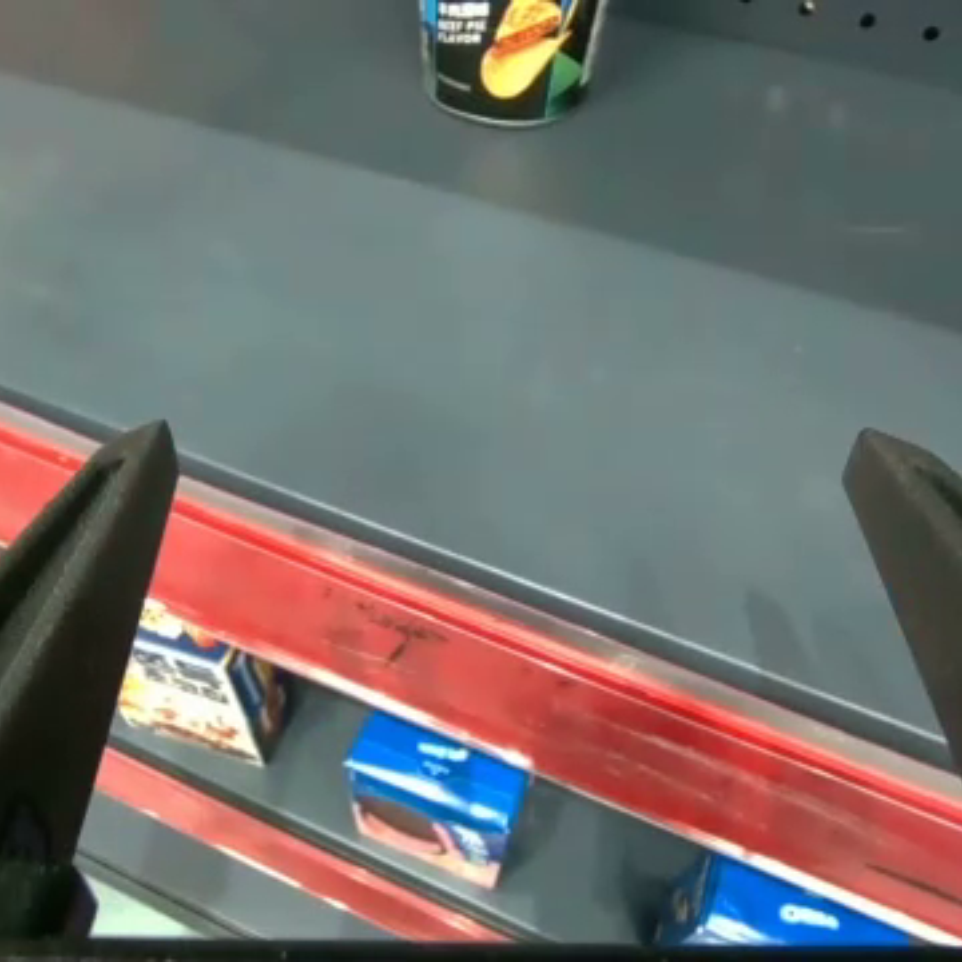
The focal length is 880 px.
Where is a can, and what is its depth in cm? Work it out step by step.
Location: (509, 49)
Edge pixels: (426, 62), (591, 62)
Apparent size = 591 − 426 = 165 px
Actual size ≈ 6.6 cm
Depth = focal length × actual size ÷ apparent size = 880 × 6.6 ÷ 165 = 35.2 cm
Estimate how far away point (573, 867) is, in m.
0.568
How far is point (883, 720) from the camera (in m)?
0.216
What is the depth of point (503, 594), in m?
0.235
